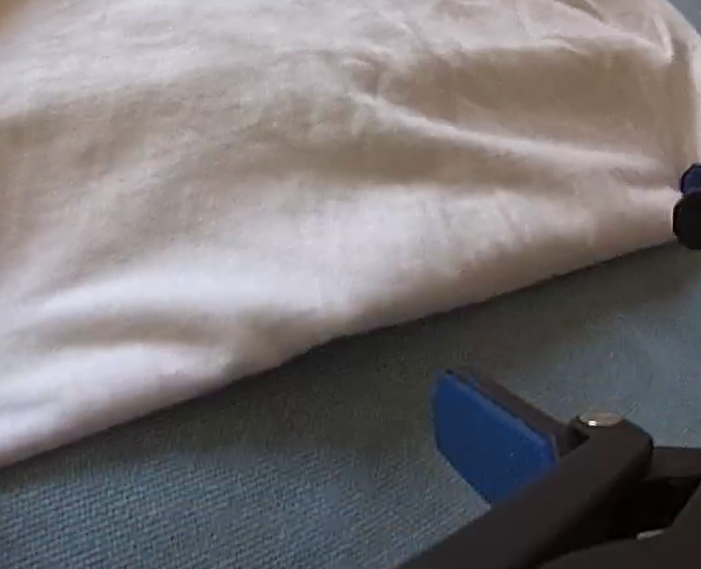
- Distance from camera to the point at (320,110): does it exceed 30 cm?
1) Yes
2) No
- 2
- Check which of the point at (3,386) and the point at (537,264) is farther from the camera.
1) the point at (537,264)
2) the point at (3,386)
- 1
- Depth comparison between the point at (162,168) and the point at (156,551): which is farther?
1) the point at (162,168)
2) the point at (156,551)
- 1
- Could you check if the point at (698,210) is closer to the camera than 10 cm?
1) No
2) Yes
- 1
